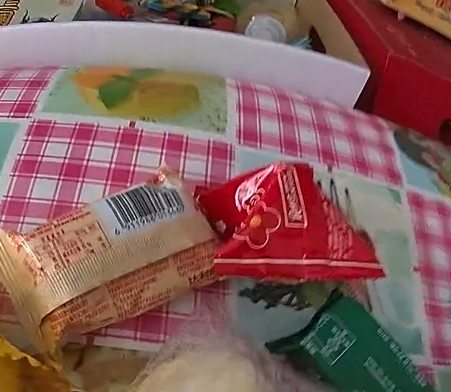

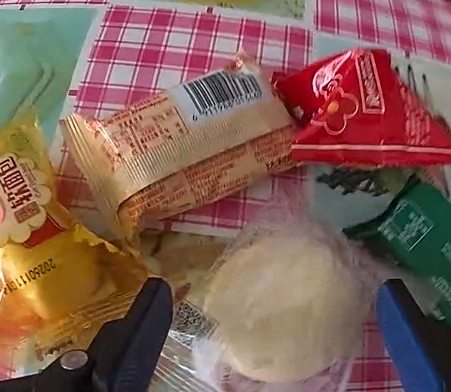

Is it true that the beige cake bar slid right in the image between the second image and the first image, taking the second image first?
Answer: no
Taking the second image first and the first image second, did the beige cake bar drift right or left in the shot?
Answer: left
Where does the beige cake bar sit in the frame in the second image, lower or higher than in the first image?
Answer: higher
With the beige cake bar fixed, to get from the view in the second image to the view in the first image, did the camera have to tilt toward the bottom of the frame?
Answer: no
